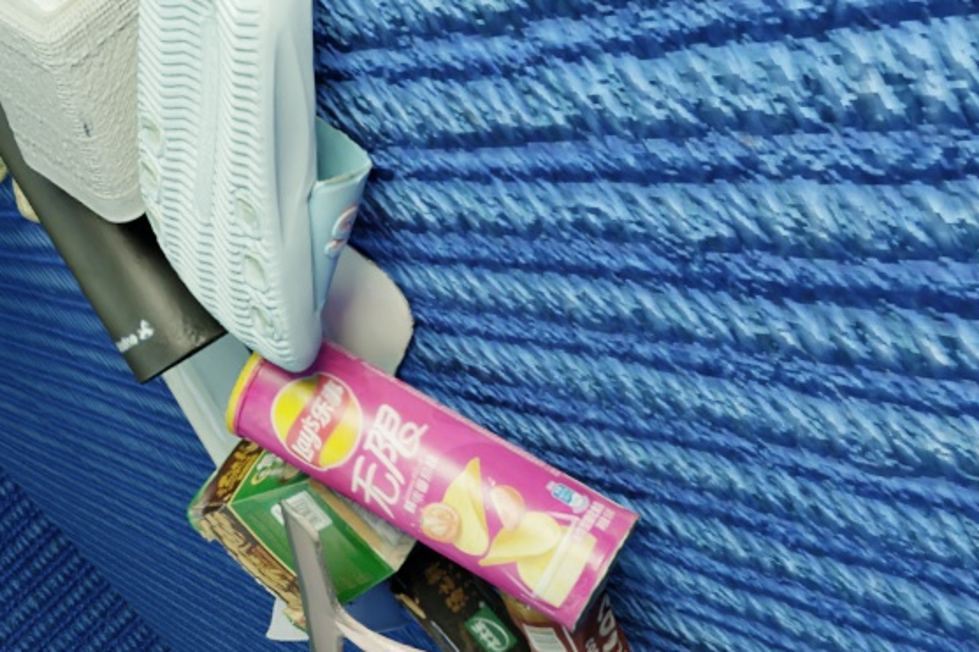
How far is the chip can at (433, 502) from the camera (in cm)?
83.1
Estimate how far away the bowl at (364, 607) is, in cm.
133.2
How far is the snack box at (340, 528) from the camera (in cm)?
97.4
